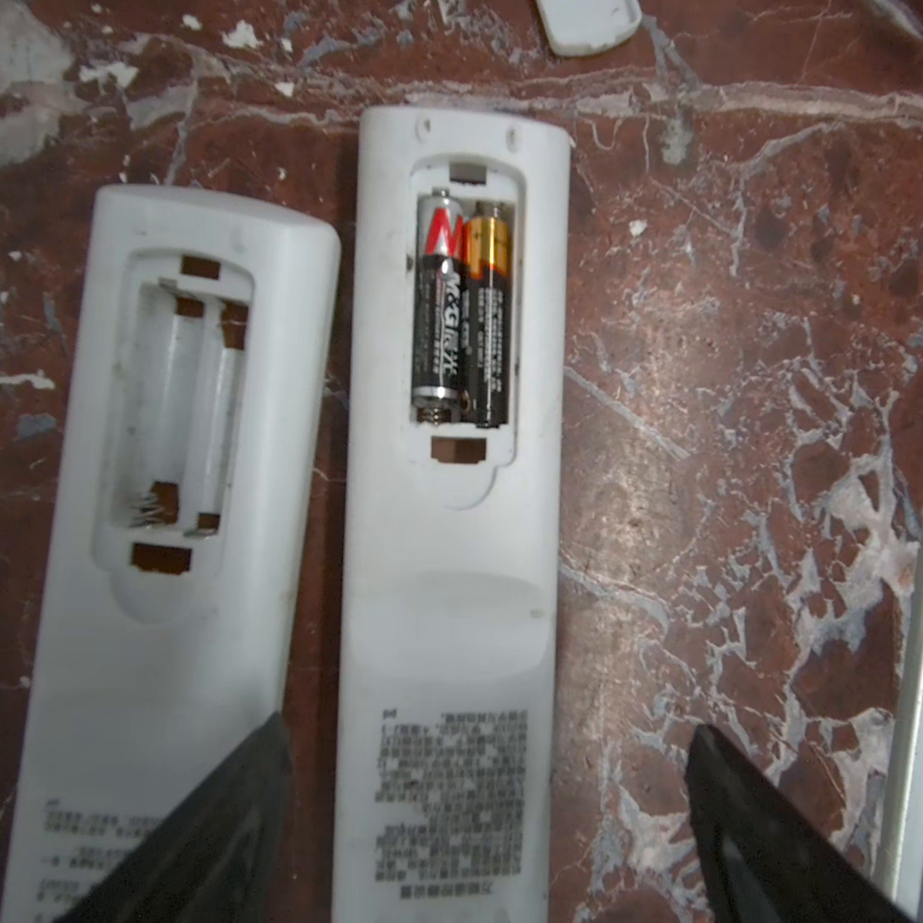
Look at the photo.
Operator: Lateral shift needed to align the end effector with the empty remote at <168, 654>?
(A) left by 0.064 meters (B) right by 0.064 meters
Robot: (A) left by 0.064 meters
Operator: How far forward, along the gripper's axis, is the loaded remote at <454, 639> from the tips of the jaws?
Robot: 0.023 meters
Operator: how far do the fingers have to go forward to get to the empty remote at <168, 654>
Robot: 0.017 meters
